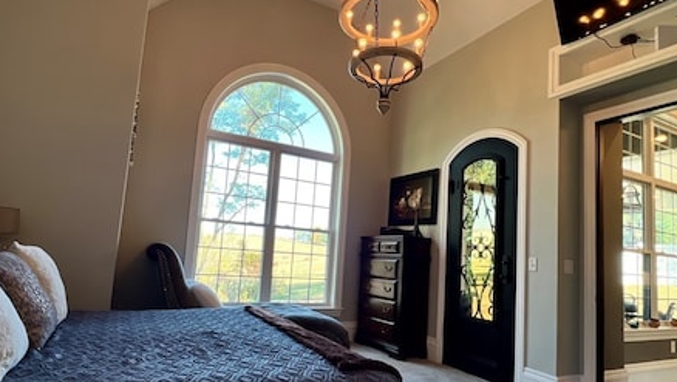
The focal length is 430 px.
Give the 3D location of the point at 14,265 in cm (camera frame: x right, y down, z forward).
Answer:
(-120, 28, 153)

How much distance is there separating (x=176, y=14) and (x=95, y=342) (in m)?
3.87

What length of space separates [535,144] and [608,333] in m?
1.68

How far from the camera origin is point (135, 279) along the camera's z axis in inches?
155

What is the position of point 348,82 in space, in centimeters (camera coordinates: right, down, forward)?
(12, -134, 543)

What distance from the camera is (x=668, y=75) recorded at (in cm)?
300

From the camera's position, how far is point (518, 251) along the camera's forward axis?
369 cm

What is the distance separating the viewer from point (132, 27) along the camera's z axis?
3354 mm

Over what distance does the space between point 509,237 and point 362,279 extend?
191 centimetres

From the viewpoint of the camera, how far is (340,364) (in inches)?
51.5

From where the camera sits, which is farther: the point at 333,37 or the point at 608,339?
the point at 333,37

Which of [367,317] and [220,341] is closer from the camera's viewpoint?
[220,341]

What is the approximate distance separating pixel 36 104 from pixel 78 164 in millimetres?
480

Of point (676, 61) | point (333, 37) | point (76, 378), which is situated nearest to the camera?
point (76, 378)

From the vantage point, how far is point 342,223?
5194 millimetres

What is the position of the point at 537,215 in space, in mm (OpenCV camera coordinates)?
(1670, 217, 3612)

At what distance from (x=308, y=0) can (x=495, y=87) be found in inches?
100

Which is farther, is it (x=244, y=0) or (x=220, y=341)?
(x=244, y=0)

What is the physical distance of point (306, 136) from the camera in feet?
17.2

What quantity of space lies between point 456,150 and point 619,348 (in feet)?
7.53

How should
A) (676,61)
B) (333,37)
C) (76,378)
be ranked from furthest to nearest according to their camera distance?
(333,37), (676,61), (76,378)

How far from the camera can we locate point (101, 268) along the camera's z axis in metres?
3.05

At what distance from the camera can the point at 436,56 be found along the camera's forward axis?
502cm
